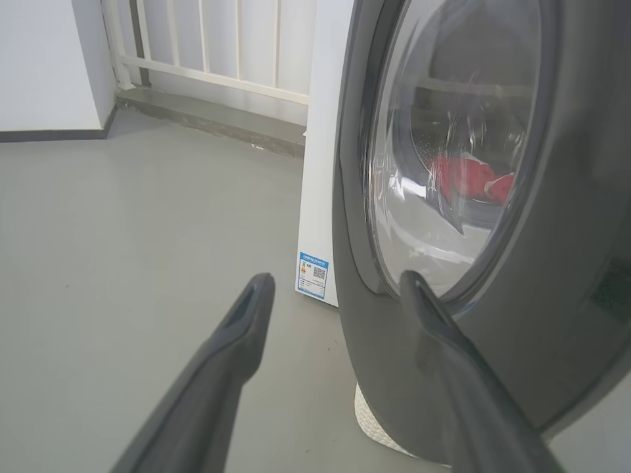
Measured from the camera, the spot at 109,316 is 26 inches away.
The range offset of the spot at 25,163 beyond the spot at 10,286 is 20 inches.
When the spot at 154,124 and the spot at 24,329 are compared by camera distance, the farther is the spot at 154,124.
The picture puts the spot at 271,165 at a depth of 51 inches.
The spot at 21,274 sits 29 inches from the camera.
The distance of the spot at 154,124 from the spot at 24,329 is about 49 inches.
